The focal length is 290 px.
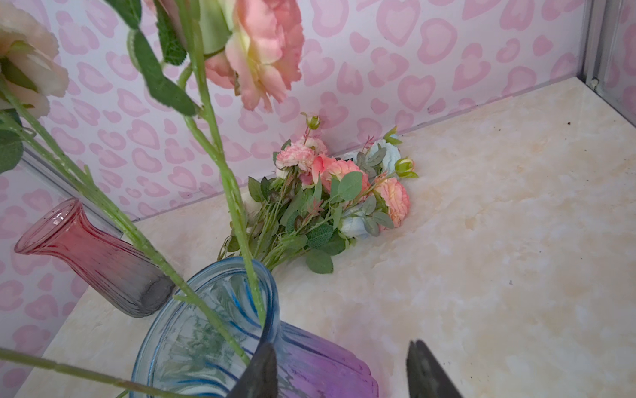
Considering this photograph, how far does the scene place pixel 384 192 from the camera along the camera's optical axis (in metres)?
0.403

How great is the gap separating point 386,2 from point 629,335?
50.6 centimetres

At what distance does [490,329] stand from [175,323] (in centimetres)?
30.1

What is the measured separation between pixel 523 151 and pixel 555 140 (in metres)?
0.044

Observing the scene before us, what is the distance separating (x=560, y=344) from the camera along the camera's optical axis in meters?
0.263

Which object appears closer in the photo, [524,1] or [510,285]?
[510,285]

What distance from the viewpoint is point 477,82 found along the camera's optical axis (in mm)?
529

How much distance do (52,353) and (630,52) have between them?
45.84 inches

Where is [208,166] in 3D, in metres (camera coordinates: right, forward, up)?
(-0.269, 0.746, 0.077)

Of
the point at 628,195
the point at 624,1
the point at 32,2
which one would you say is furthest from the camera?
the point at 32,2

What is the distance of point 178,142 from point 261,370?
0.720 meters

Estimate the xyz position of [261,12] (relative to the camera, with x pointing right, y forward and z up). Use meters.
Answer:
(-0.021, 0.111, 0.066)

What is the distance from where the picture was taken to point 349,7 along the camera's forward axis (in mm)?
479

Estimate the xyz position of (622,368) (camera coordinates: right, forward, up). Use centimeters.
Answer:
(26.7, 23.3, -13.9)

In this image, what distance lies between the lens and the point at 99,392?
50.6 cm

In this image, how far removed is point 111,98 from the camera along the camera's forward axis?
0.650m

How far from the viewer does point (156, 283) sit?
1.833ft

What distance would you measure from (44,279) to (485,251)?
0.961 m

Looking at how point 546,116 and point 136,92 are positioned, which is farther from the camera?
point 136,92

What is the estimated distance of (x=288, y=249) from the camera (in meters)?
0.463

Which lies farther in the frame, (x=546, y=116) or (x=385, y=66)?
(x=385, y=66)

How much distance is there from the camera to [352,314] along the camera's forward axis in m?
0.384

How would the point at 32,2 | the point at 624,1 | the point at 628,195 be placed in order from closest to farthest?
1. the point at 628,195
2. the point at 624,1
3. the point at 32,2
